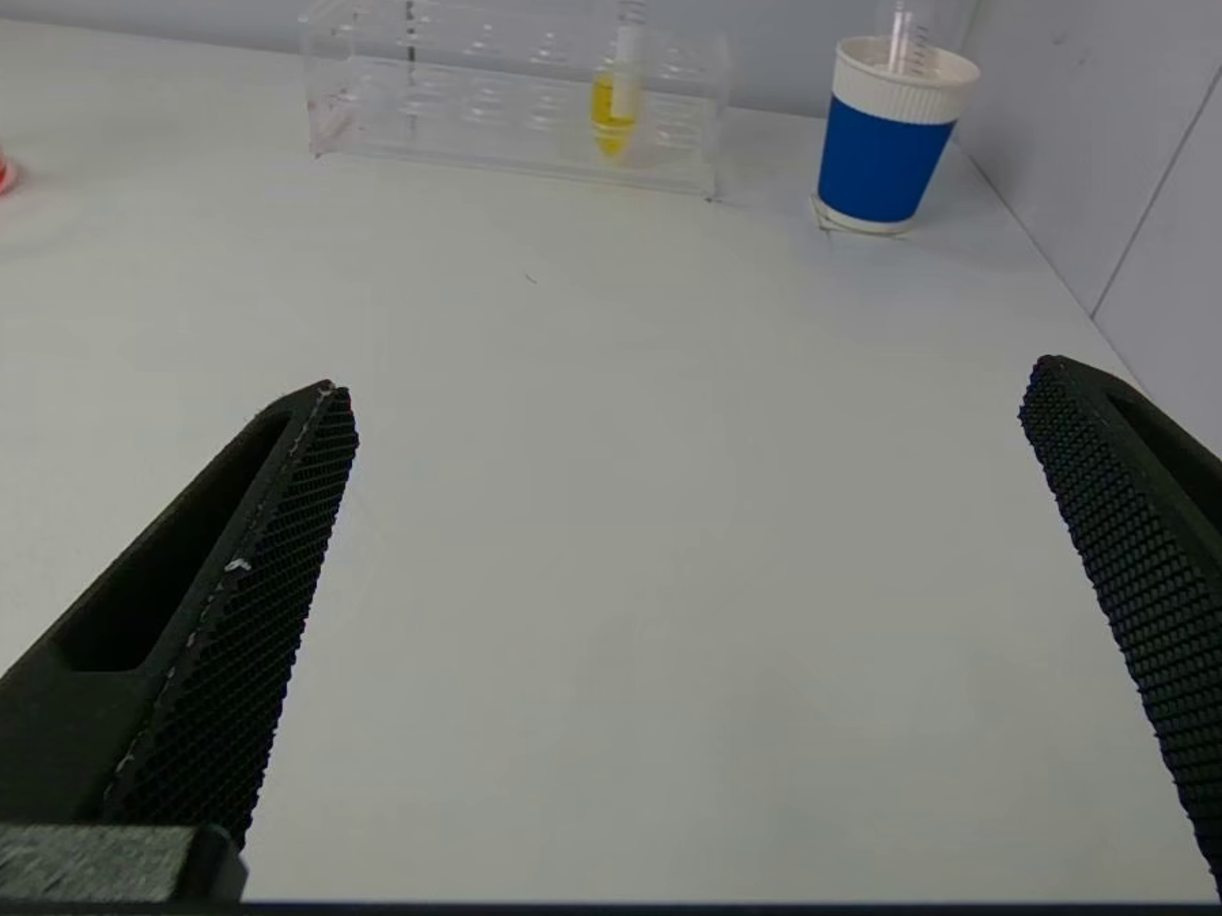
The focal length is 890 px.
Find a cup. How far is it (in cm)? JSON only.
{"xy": [893, 109], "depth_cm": 46.1}
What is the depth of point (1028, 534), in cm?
32.6
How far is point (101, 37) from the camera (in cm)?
62.5
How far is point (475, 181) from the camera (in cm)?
50.5
